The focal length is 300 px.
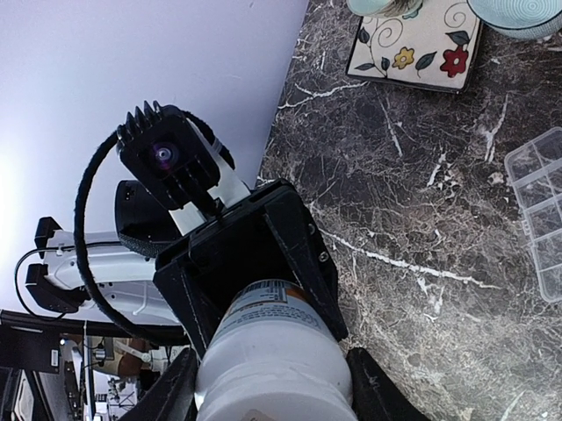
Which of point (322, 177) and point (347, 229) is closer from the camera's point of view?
point (347, 229)

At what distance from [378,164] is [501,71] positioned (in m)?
0.188

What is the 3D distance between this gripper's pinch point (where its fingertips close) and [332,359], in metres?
0.027

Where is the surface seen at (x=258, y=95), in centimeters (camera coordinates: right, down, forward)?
(-3.1, -26.1, 64.2)

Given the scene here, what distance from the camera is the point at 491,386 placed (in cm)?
18.7

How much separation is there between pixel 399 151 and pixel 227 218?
247 millimetres

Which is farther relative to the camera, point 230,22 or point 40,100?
point 230,22

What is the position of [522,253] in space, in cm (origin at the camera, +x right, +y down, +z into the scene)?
(21.0, 3.5, 19.1)

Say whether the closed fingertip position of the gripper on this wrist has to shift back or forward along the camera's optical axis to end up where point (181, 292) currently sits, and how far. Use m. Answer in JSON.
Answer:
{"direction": "forward", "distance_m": 0.051}

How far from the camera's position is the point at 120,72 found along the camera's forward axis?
1.685 ft

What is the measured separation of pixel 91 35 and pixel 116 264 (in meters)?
0.486

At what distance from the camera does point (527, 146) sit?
18.3 cm

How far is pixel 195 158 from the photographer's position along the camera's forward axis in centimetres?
13.9

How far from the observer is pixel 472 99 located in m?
0.244

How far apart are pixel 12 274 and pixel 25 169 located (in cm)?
27.1

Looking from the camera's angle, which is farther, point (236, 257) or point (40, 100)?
point (40, 100)

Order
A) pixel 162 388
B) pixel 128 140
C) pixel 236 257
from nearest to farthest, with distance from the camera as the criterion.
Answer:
1. pixel 162 388
2. pixel 128 140
3. pixel 236 257

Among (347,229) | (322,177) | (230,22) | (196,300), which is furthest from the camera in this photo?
(230,22)

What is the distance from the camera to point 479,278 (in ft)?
0.737

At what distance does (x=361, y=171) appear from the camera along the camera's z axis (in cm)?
38.5

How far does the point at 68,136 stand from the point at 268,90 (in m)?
0.450

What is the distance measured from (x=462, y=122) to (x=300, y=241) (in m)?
0.237

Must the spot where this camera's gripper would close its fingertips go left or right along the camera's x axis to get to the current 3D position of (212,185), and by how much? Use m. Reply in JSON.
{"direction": "left", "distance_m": 0.031}

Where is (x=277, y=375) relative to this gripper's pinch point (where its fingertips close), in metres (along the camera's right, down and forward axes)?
(0.001, -0.014, -0.031)

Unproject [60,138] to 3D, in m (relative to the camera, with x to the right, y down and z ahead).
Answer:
(-0.442, -0.152, 0.506)

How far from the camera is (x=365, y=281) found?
352mm

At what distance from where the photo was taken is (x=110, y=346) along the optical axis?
0.802 metres
